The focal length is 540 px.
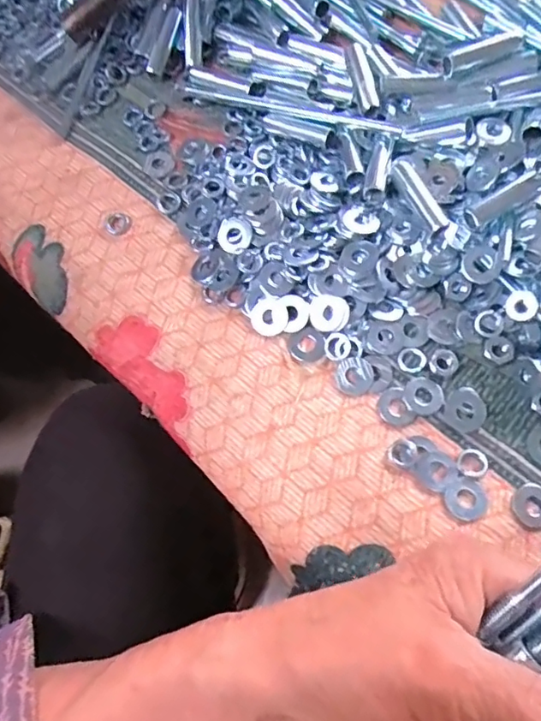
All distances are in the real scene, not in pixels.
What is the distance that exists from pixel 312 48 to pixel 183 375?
22.5 cm

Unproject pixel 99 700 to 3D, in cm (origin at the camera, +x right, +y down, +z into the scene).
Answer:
(-6.4, 12.8, 20.6)

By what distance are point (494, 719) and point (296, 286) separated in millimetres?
198

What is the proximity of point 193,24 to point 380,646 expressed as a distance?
37.1cm

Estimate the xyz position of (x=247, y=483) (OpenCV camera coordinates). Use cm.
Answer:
(-1.1, 5.9, 26.3)

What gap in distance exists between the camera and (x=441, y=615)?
0.568 ft

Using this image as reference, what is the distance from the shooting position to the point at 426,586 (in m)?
0.182

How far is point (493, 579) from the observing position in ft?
0.595

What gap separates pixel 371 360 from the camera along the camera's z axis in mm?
271

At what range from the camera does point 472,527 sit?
0.239 m

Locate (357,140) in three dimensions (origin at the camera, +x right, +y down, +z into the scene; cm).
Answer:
(4.9, -12.4, 30.5)

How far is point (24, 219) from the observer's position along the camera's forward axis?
333 mm

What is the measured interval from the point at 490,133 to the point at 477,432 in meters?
0.165

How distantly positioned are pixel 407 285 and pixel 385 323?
24 mm

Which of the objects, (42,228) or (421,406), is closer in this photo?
(421,406)

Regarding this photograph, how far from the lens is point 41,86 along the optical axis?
37.7 centimetres

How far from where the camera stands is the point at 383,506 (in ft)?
0.799

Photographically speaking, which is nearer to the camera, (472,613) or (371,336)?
(472,613)

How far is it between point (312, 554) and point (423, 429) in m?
0.078

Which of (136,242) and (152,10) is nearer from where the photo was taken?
(136,242)

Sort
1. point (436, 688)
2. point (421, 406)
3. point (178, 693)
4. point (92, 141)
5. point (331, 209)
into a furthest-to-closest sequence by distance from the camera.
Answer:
point (92, 141), point (331, 209), point (421, 406), point (178, 693), point (436, 688)

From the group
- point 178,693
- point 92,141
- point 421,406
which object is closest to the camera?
point 178,693

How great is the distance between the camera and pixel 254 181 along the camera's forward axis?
31.2 cm
